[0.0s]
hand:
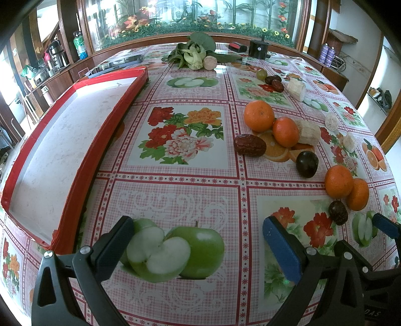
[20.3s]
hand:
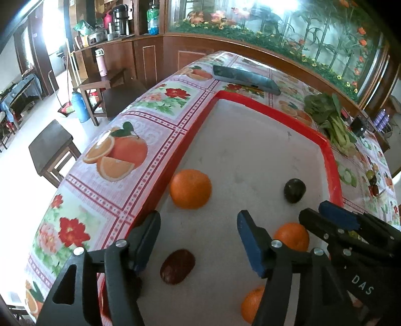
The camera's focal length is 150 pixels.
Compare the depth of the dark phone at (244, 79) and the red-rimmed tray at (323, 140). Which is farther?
dark phone

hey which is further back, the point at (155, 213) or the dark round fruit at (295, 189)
dark round fruit at (295, 189)

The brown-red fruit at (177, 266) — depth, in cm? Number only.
9.8

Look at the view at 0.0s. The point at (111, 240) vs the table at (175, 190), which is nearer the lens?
point at (111, 240)

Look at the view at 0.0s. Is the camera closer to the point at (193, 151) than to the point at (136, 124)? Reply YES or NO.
YES

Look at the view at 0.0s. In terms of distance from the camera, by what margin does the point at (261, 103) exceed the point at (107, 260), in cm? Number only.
8.0

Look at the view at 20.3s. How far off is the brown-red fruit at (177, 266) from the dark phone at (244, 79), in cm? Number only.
35.7

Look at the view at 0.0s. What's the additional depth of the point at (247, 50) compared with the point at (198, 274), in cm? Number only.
29.3

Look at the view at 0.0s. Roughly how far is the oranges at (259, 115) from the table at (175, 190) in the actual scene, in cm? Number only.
11.3

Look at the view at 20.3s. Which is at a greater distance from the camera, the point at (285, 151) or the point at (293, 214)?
point at (285, 151)

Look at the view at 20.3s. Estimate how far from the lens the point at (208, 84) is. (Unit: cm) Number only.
26.7

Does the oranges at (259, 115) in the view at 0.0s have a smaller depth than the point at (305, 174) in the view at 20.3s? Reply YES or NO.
YES

